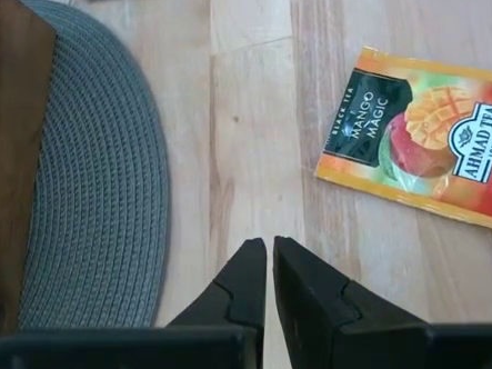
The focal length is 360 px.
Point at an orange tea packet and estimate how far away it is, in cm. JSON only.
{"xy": [427, 147], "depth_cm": 14.9}
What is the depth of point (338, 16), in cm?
18.1
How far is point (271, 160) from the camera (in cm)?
17.6
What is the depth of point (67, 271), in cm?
20.3
